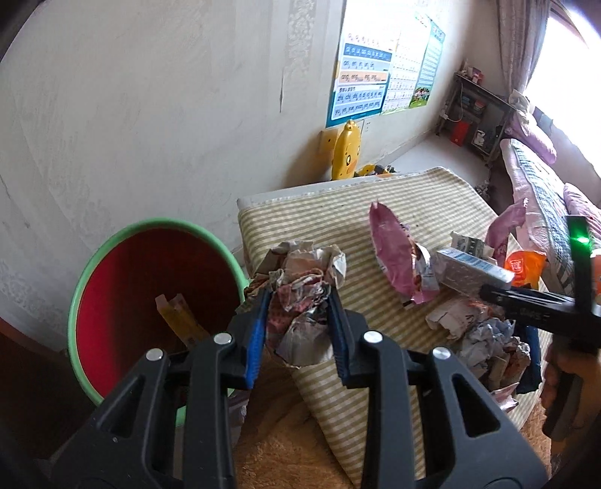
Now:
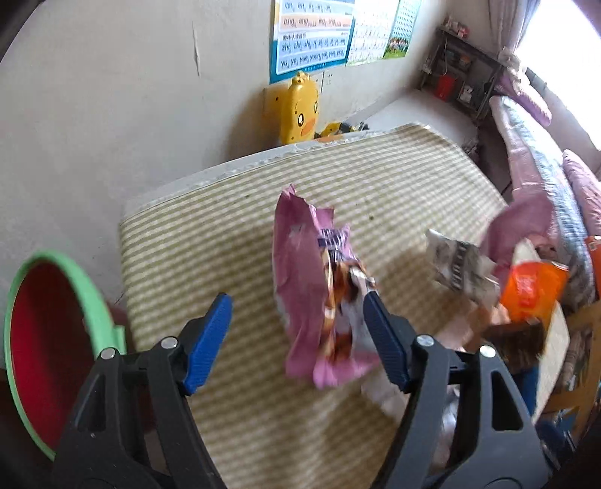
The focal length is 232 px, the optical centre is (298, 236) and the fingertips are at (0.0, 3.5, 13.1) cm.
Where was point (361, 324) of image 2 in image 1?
[424, 271]
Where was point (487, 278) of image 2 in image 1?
[489, 258]
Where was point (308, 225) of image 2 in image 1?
[391, 220]
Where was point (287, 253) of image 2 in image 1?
[380, 234]
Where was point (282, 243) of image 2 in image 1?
[376, 229]
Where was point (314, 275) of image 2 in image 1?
[400, 242]
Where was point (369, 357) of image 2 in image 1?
[430, 292]
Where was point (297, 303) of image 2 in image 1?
[390, 259]
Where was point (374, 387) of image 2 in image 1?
[433, 314]
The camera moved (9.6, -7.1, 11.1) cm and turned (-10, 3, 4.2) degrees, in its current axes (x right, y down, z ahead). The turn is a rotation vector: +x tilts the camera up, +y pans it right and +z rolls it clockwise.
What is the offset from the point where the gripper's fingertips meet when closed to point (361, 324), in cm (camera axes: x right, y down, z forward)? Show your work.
Match in image 1: (424, 271)
Lens distortion: large, but it has little effect on this depth
With the camera's turn undone = (424, 271) rotated by (10, -3, -4.2) degrees = (408, 221)
Parallax in y = 221 - 324 = -103 px
Pixels from centre = 221 - 236 = -15 px
Depth = (focal length · move down - pixels from centre · move ahead) / parallax = (232 · (-7.1) - (-15) · 11.1) / (-103) = (-1647.2 - (-166.5)) / (-103) = -1480.7 / (-103) = 14.4 cm
Right of the camera ≈ 4.2 cm
Down from the camera ≈ 6.0 cm
Offset = (right, down, depth) - fingertips = (4.2, 6.0, 14.4) - (0.0, 3.5, 13.1) = (4.2, 2.5, 1.3) cm
Is that point where the fingertips would close? no
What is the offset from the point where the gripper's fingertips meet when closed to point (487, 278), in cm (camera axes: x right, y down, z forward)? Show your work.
Match in image 1: (489, 258)
Lens distortion: too large to triangulate
Depth ≈ 15.0 cm
Right of the camera ≈ 16.5 cm
Down from the camera ≈ 3.7 cm
Offset = (right, down, depth) - fingertips = (16.5, 3.7, 15.0) - (0.0, 3.5, 13.1) = (16.5, 0.2, 1.9) cm
Is that point where the fingertips would close? no
